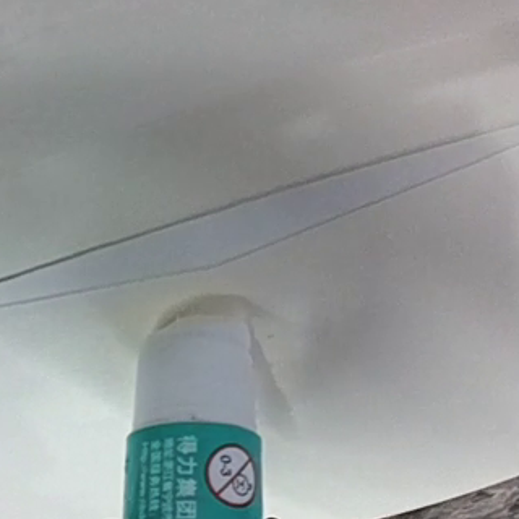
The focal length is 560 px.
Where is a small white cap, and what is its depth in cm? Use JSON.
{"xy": [197, 377], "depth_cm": 8.8}
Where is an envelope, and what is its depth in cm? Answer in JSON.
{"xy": [420, 145], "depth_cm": 8.9}
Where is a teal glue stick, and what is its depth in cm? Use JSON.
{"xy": [193, 511], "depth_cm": 7.5}
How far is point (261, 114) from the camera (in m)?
0.088
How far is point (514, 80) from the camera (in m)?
0.082
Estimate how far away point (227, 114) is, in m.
0.088
